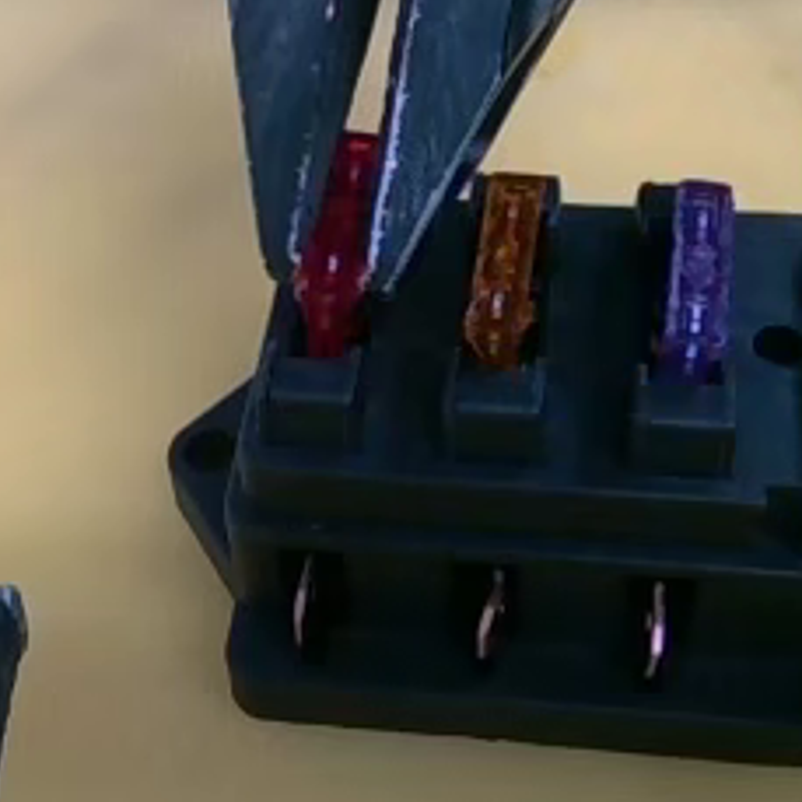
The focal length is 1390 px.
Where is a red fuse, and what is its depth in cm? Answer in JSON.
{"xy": [330, 271], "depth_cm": 12.1}
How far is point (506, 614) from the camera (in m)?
0.13
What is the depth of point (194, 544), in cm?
14.7
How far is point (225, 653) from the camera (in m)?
0.14
